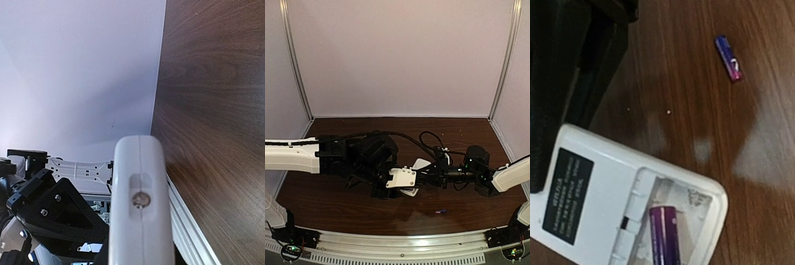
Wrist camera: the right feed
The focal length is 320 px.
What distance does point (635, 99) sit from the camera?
30.2 cm

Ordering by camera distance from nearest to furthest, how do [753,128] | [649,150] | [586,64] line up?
[586,64]
[753,128]
[649,150]

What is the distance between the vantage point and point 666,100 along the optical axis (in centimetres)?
28.9

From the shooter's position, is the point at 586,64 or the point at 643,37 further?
the point at 643,37

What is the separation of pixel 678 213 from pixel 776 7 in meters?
0.222

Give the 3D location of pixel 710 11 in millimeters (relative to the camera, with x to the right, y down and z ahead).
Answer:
(45, -114, 282)

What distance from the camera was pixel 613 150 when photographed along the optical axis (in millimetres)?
117

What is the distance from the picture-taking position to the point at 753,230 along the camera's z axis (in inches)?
9.53

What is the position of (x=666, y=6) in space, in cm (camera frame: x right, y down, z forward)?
(0.3, -12.7, 30.3)

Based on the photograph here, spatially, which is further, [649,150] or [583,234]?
[649,150]

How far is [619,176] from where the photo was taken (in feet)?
0.380

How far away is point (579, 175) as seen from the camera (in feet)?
0.393

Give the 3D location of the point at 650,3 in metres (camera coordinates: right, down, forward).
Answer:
(-0.014, -0.134, 0.311)

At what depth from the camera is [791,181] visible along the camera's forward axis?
235 mm

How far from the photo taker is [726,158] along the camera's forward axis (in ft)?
0.851

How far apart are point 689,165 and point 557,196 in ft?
0.535

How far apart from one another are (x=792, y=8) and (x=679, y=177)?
0.217 m

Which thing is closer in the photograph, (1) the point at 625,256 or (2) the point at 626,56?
(1) the point at 625,256

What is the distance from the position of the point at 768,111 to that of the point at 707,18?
0.349ft

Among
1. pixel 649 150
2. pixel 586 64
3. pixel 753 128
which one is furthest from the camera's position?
pixel 649 150

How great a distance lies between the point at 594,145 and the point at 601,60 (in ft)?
0.138

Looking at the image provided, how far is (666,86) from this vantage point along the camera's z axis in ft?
0.953

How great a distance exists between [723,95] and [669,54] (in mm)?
68
